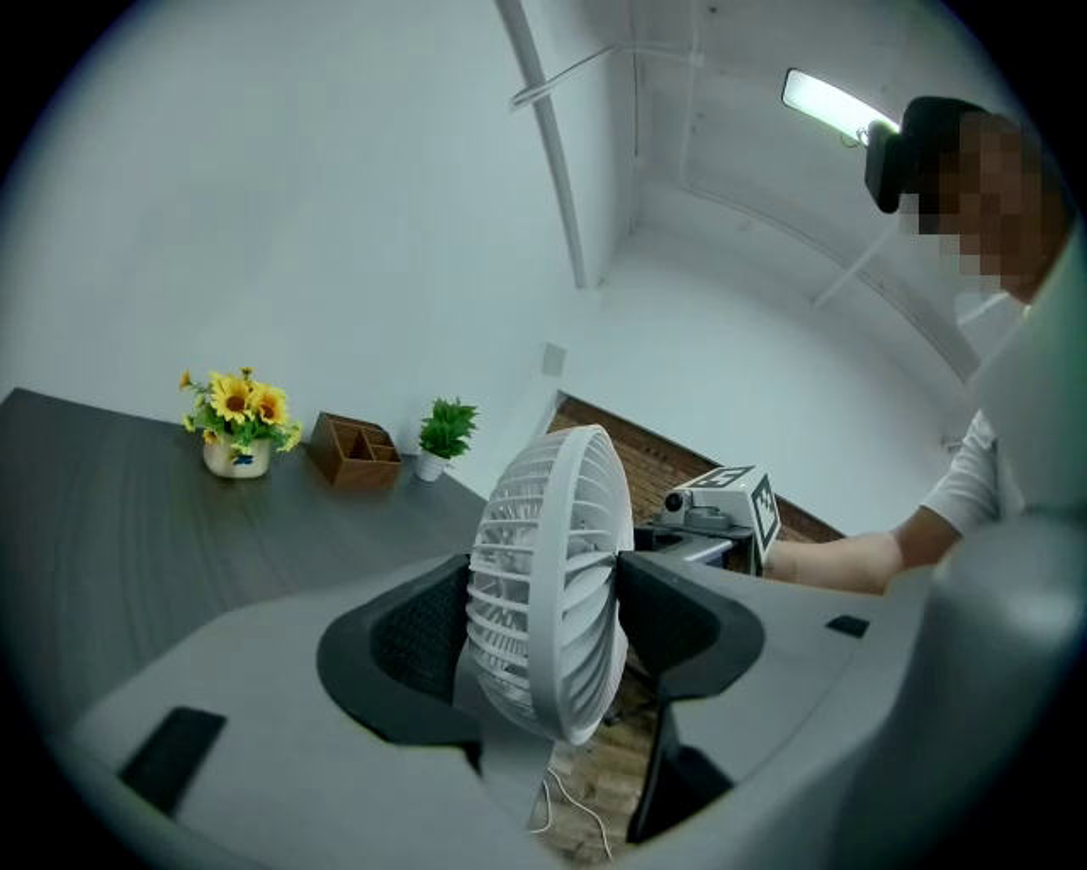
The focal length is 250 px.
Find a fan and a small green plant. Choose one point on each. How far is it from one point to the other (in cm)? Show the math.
Fan: at (546, 636), depth ~ 5.5 cm
Small green plant: at (447, 430), depth ~ 78.0 cm
Offset across the image ~ 29.6 cm
Depth offset = 78.0 - 5.5 = 72.5 cm
Total distance = sqrt(offset across the image**2 + depth offset**2) = sqrt(29.6**2 + 72.5**2) = 78.3 cm
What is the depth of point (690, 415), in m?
1.469
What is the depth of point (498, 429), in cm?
156.2
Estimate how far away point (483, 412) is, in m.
1.309
